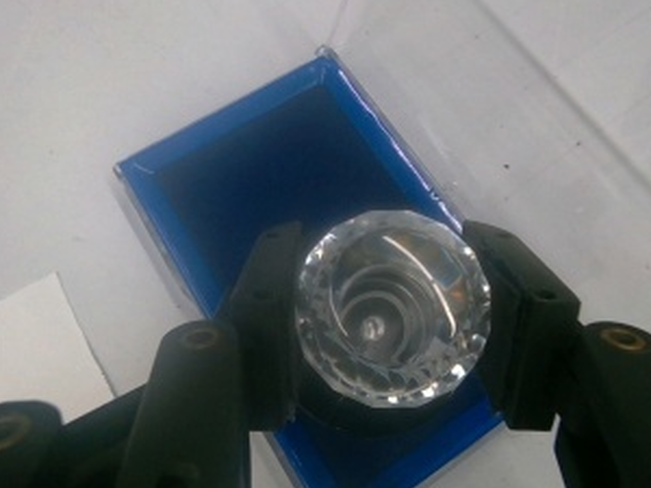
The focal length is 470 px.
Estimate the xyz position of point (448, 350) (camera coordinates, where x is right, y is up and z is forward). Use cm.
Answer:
(2.2, -1.9, 8.2)

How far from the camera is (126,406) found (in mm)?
69

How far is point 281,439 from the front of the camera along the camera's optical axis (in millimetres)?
132

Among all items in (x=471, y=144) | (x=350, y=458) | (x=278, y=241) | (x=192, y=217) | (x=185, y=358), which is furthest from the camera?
(x=471, y=144)

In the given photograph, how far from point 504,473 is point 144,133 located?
171 mm

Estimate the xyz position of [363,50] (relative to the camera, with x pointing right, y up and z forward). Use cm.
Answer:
(1.5, 7.8, 19.0)

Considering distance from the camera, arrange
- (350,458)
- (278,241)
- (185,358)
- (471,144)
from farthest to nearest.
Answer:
(471,144) → (350,458) → (278,241) → (185,358)

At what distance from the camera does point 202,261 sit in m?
0.149

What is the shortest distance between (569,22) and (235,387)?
0.206 meters

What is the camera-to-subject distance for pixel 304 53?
0.190m

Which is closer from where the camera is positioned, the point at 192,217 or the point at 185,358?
the point at 185,358

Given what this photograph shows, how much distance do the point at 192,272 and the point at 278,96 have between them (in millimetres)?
68

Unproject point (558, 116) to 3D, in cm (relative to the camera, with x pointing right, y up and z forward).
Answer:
(9.1, 5.0, 18.0)

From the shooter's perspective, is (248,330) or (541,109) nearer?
(248,330)

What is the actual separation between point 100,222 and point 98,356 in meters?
0.047

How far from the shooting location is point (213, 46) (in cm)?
19.2

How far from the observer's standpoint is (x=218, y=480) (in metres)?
0.049

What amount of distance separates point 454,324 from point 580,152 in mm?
127

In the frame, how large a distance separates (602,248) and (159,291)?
0.508 feet

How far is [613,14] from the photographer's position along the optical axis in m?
0.195

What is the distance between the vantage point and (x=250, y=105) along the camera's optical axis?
0.543ft

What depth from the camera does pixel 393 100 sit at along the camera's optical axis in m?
0.183

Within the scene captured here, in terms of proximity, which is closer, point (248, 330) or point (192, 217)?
point (248, 330)
